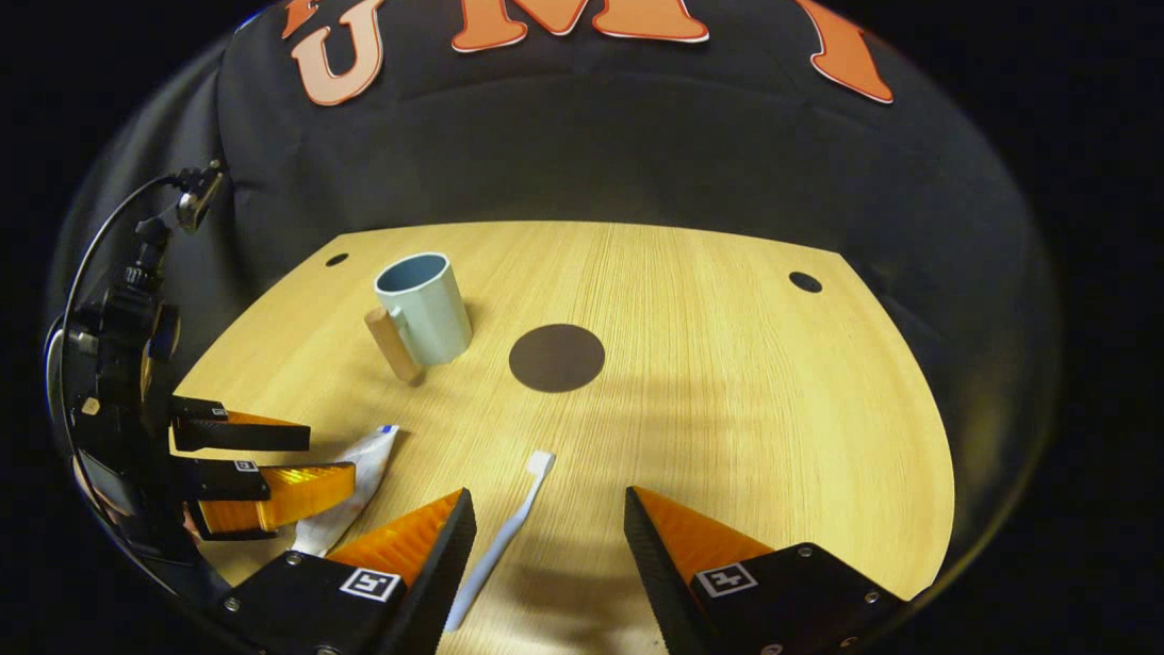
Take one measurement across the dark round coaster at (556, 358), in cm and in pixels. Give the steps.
Actual size ≈ 8.7 cm
Edge pixels: (509, 357), (604, 357)
Size in pixels = 604 - 509 = 95 px
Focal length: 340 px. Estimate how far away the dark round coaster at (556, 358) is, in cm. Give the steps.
Distance = focal length · actual size / size in pixels = 340 · 8.7 / 95 = 31.1 cm
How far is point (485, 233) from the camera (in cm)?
55.2
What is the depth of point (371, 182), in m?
0.575
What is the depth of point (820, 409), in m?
0.224
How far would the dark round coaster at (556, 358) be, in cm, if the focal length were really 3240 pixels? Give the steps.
Distance = focal length · actual size / size in pixels = 3240 · 8.7 / 95 = 296.7 cm
